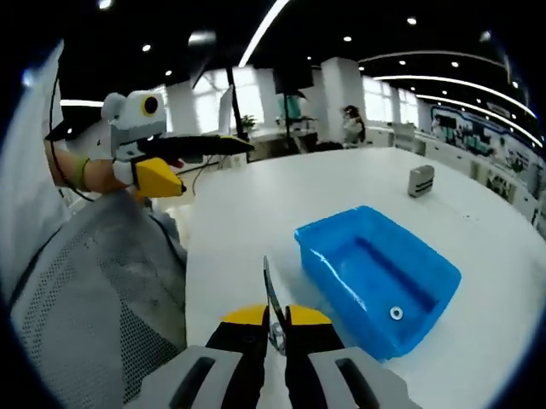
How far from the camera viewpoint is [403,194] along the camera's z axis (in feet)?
1.185

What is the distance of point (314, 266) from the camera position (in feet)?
0.594

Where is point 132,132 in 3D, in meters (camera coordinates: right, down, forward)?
(-0.153, -0.092, 0.130)

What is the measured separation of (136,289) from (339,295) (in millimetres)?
203

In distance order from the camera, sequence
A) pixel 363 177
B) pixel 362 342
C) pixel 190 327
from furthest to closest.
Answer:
pixel 363 177, pixel 190 327, pixel 362 342

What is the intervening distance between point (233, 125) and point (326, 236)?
396.4cm

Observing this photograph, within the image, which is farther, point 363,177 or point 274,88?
point 274,88

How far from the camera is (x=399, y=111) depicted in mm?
3986

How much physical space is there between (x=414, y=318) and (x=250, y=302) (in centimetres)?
18.3

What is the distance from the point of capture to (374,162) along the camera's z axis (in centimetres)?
60.5

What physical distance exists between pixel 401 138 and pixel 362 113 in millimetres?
1530

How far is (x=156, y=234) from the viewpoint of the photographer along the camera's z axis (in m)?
0.222

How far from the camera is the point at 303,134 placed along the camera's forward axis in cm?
206.2

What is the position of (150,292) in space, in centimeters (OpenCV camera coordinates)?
(-13.8, 8.3, 15.1)

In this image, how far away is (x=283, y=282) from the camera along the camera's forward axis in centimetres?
20.2

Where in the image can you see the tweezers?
(271, 294)

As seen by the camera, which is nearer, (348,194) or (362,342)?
(362,342)

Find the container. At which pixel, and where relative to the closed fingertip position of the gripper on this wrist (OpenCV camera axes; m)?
(375,277), offset (0.116, 0.010, 0.058)

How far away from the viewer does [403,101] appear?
383.3cm
